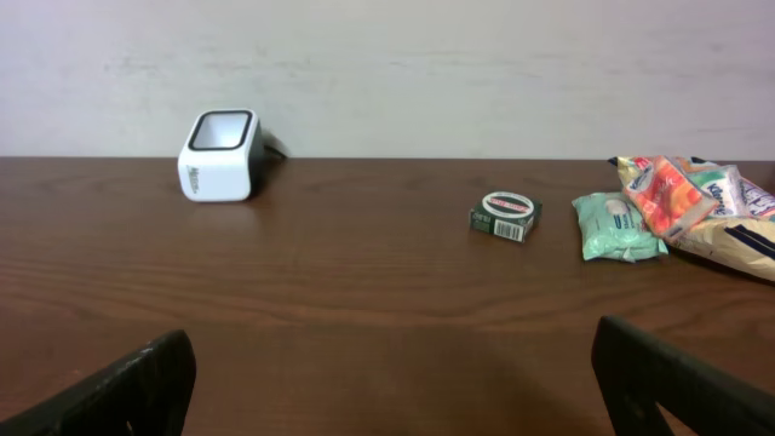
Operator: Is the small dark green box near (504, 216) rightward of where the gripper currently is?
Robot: yes
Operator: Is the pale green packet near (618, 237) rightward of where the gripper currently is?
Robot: yes
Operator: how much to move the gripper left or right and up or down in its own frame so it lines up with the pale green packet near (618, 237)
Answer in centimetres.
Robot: To line the gripper up with the pale green packet near (618, 237) in its own frame, it should move 22.4 cm to the right and 10.4 cm down.
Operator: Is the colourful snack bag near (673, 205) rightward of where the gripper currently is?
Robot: yes
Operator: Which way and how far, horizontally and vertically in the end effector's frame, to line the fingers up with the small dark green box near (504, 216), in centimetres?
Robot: Aligning the claw with the small dark green box near (504, 216) in gripper coordinates takes 12.8 cm to the right and 10.5 cm down.
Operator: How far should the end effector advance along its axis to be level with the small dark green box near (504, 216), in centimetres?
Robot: For the fingertips to be even with the small dark green box near (504, 216), the arm must advance 31.7 cm.
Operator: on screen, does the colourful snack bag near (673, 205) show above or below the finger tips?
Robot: In the photo, the colourful snack bag near (673, 205) is above the finger tips.
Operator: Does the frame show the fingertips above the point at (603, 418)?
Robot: Yes.
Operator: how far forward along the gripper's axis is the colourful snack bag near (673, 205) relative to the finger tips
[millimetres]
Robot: The forward distance from the fingertips along the tool axis to the colourful snack bag near (673, 205) is 260 mm.
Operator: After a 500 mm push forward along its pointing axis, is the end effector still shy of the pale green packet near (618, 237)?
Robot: no
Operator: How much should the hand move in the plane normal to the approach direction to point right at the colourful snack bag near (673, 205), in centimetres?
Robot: To line the gripper up with the colourful snack bag near (673, 205) in its own frame, it should move 26.4 cm to the right and 6.8 cm down.
